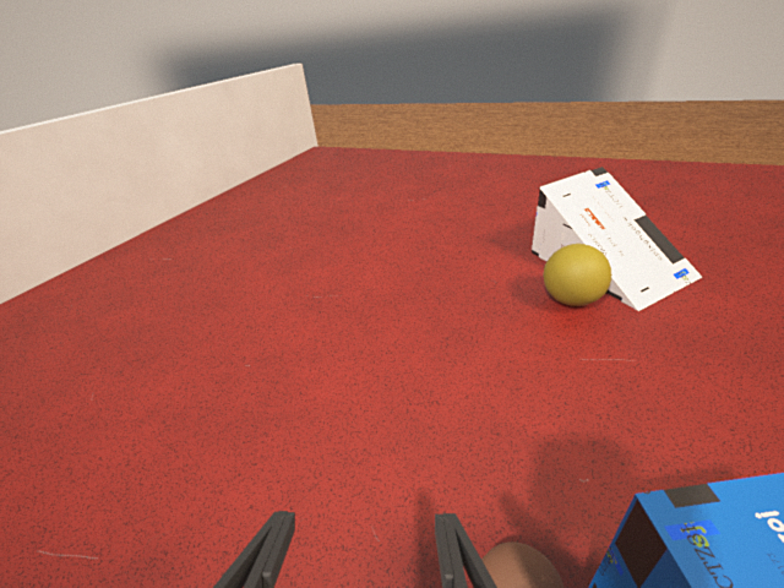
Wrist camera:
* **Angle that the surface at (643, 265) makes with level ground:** 31 deg
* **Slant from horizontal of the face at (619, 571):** 90 deg
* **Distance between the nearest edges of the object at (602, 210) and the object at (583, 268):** 0.6 cm
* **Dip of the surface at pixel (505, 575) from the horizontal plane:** 22 deg
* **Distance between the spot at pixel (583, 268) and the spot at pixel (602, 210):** 11.3 cm
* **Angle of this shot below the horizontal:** 35 deg
